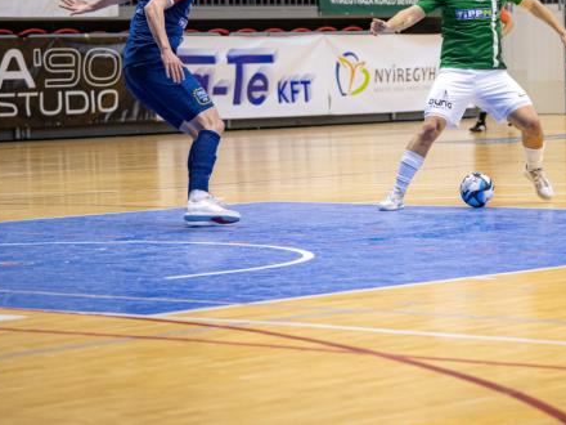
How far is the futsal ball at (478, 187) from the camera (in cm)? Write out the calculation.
Edge pixels: (476, 171), (476, 208)
Actual size ≈ 28.0 cm
Size in the image = 208 − 171 = 37 px
Focal length ≈ 1560 px
Depth = focal length × actual size ÷ size in the image = 1560 × 28.0 ÷ 37 = 1180.5 cm
